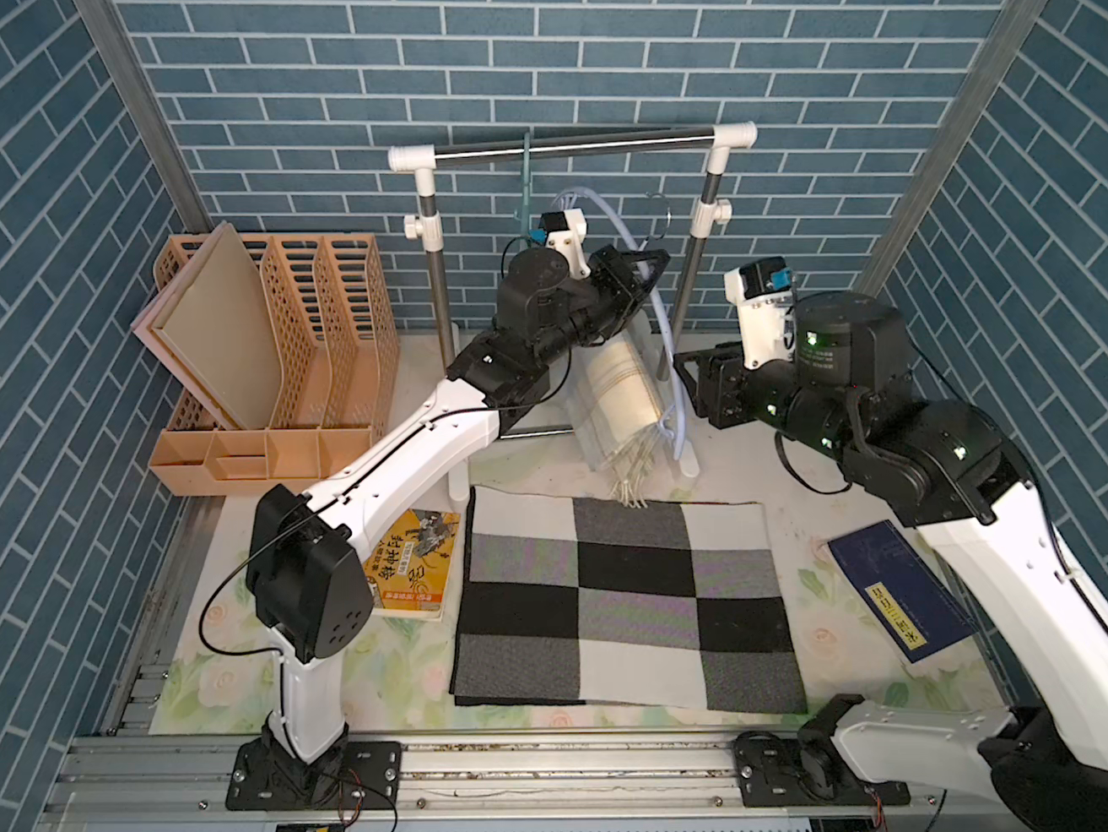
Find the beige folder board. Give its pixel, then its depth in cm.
(214, 317), 94.9 cm
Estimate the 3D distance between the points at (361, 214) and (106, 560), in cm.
64.3
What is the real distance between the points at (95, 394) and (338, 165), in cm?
48.4
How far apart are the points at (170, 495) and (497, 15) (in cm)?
86.8
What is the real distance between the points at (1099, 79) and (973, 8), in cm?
19.4
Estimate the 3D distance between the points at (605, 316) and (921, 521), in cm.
33.4
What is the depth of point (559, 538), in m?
0.946
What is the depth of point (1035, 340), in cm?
80.5
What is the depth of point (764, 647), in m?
0.849
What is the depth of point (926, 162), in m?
0.985
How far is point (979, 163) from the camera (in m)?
0.909
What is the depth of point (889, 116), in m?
0.939
